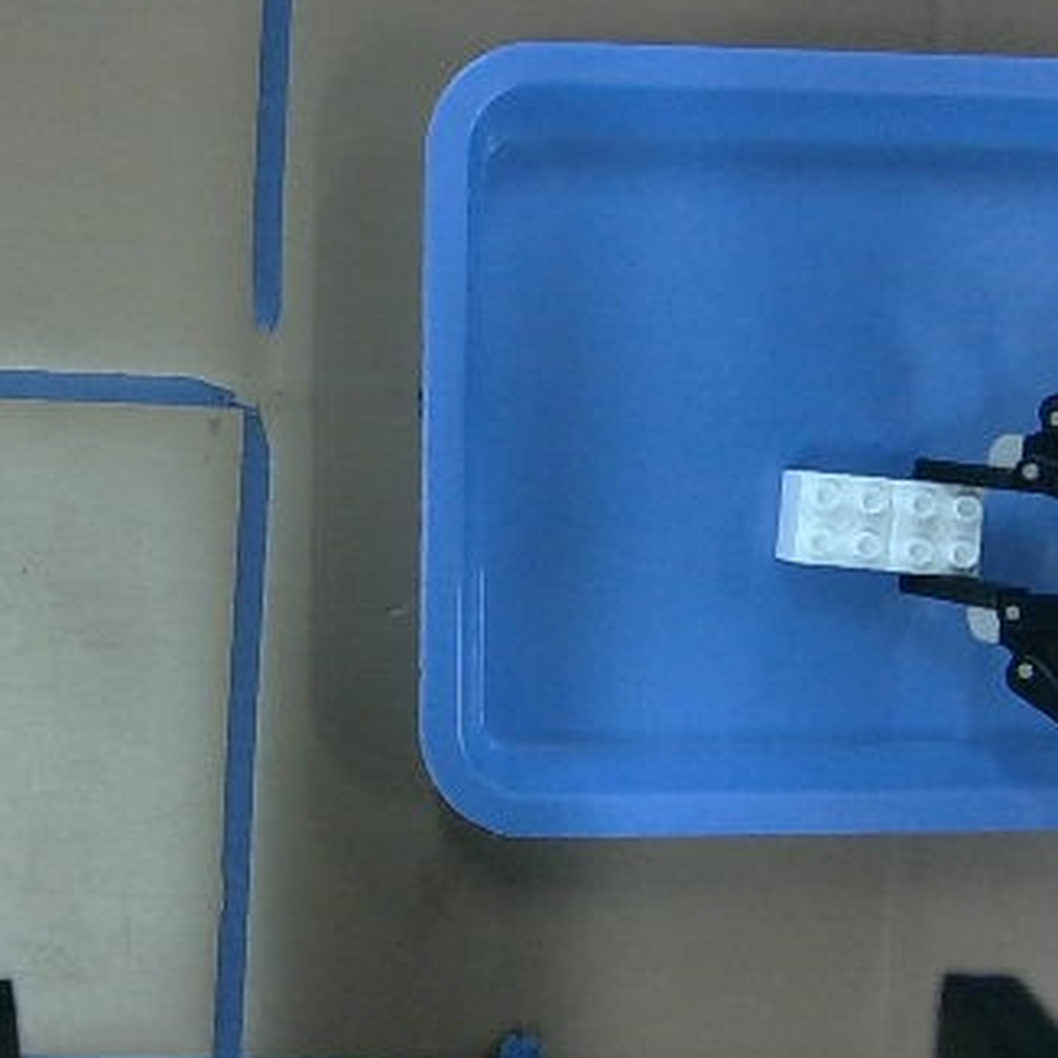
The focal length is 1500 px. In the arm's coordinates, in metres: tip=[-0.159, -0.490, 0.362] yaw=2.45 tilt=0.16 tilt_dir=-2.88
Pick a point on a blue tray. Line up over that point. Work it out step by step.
Blue tray: pixel (718, 267)
Going straight down, the gripper lands at: (318, 634)
Error right in the picture ≈ 0.145 m
Error up in the picture ≈ 0.128 m
Picture right, in the arm's axes = (cos(yaw), sin(yaw)) = (cos(2.45), sin(2.45)) = (-0.770, 0.638)
Picture up, in the arm's axes = (-sin(yaw), cos(yaw)) = (-0.638, -0.770)
Move = error right × picture right + error up × picture up = 0.145 × (-0.770, 0.638) + 0.128 × (-0.638, -0.770) = (-0.193, -0.006) m
New position = tip + move = (-0.159, -0.490) + (-0.193, -0.006) = (-0.352, -0.496) m
Distance to move = √((-0.193)² + (-0.006)²) = 0.193 m
Lined up already (within 0.02 m)? 0.193 ≥ 0.02, so no
